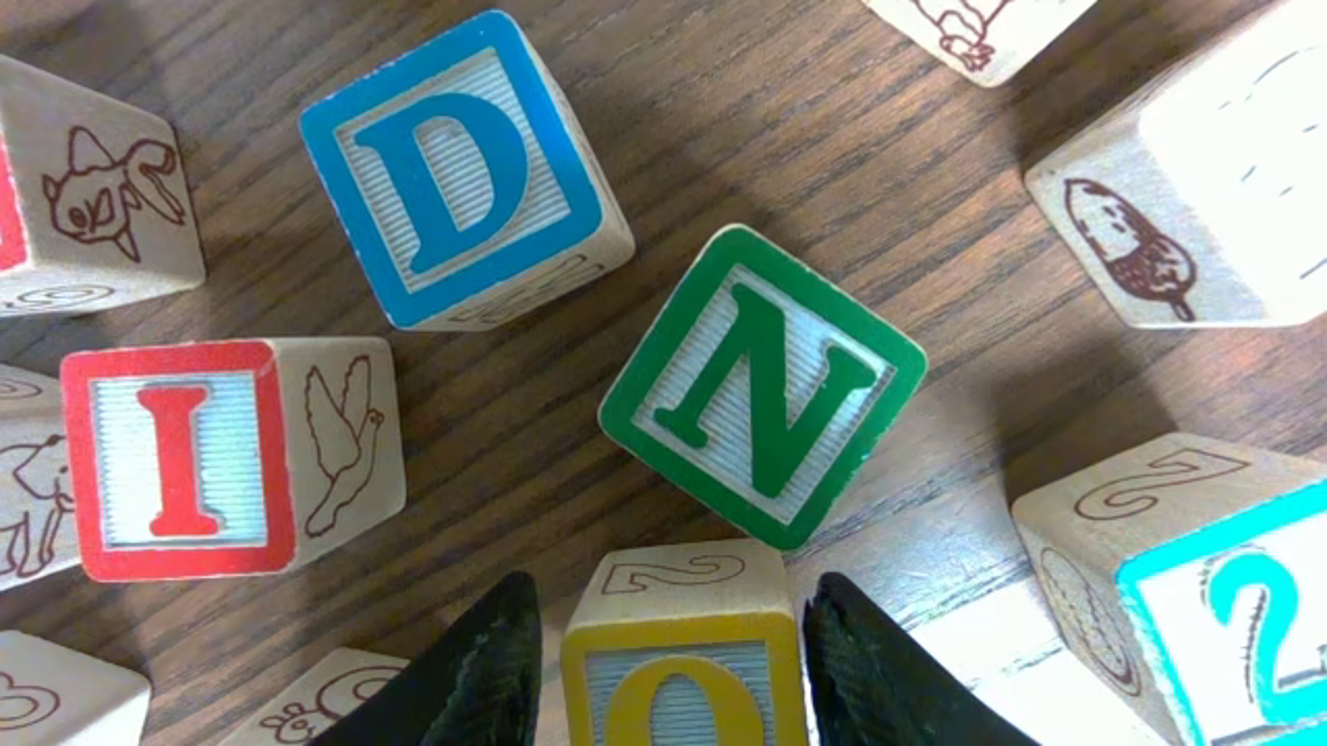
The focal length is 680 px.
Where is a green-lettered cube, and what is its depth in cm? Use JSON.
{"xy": [768, 384], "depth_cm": 7.9}
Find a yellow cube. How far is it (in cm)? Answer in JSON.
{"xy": [679, 643], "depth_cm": 8.0}
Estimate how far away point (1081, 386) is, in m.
0.105
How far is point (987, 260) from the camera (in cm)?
10.5
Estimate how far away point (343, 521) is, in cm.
9.5
